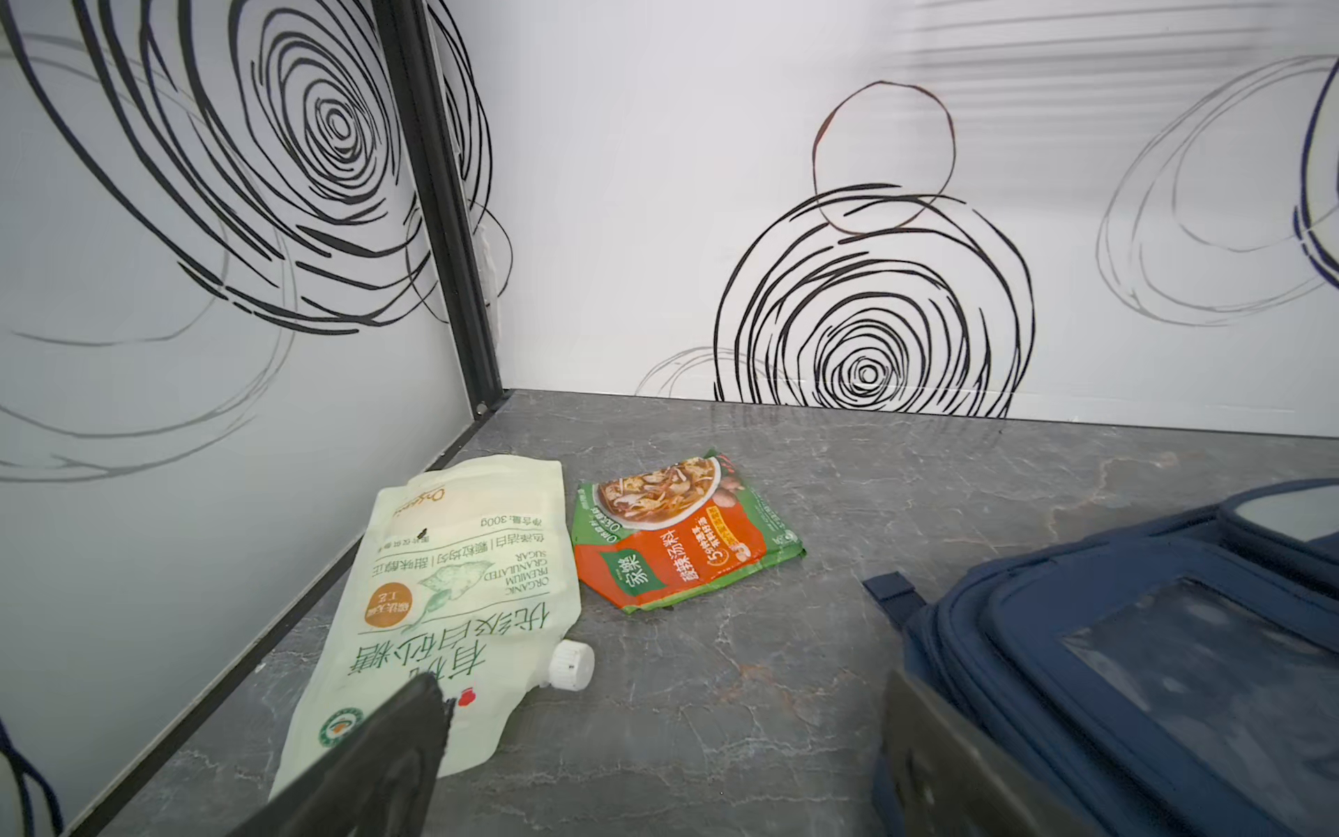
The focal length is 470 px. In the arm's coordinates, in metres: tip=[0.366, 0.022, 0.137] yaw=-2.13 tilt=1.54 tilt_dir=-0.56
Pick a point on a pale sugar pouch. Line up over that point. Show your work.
Pale sugar pouch: pixel (462, 597)
Where the gripper would land: below the picture
Offset right in the picture ≈ -0.118 m
Offset up in the picture ≈ 0.141 m
Picture right, in the arm's axes = (cos(yaw), sin(yaw)) = (cos(-2.13), sin(-2.13)) = (-0.531, -0.848)
Picture up, in the arm's axes = (-sin(yaw), cos(yaw)) = (0.848, -0.531)
Move = offset right × picture right + offset up × picture up = -0.118 × (-0.531, -0.848) + 0.141 × (0.848, -0.531) = (0.182, 0.025) m
Goal = tip + move = (0.366, 0.022) + (0.182, 0.025) = (0.548, 0.047) m
Length of the move = √(0.182² + 0.025²) = 0.184 m
Lined up to begin with (within 0.02 m)? 0.184 ≥ 0.02, so no
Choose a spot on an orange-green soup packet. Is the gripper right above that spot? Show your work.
Orange-green soup packet: pixel (676, 530)
Where the gripper would land: below the picture
Offset right in the picture ≈ 0.011 m
Offset up in the picture ≈ 0.192 m
Picture right, in the arm's axes = (cos(yaw), sin(yaw)) = (cos(-2.13), sin(-2.13)) = (-0.531, -0.848)
Picture up, in the arm's axes = (-sin(yaw), cos(yaw)) = (0.848, -0.531)
Move = offset right × picture right + offset up × picture up = 0.011 × (-0.531, -0.848) + 0.192 × (0.848, -0.531) = (0.157, -0.111) m
Goal = tip + move = (0.366, 0.022) + (0.157, -0.111) = (0.523, -0.089) m
Length of the move = √(0.157² + (-0.111)²) = 0.192 m
Lined up (within 0.02 m)? 0.192 ≥ 0.02, so no
